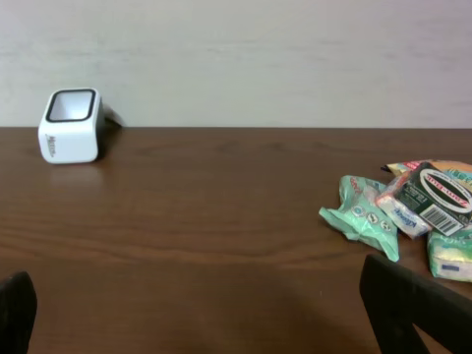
From the hand's current position, the teal packet at (x=359, y=219) is to the right.
Counting only the direction the gripper points, the teal packet at (x=359, y=219) is ahead of the jaw tips by 8.4 inches.
